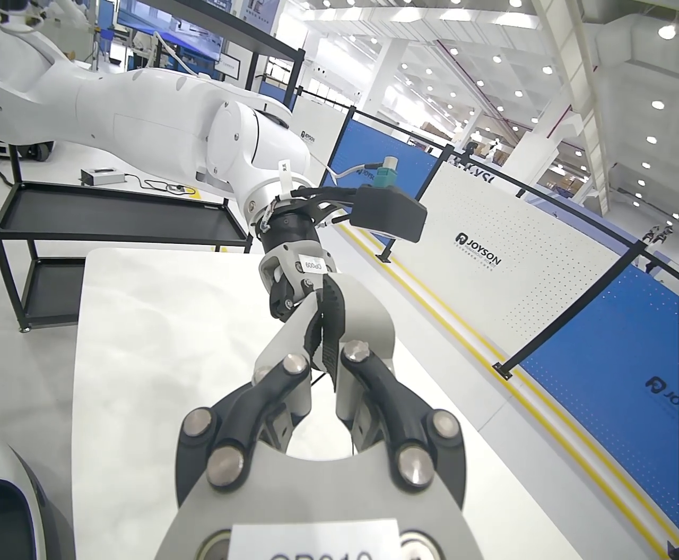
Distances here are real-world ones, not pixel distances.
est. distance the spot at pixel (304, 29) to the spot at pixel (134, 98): 627.7 cm
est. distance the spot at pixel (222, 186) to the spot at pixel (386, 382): 28.6 cm
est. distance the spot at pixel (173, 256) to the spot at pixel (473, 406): 169.4 cm
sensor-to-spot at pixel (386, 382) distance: 7.6 cm
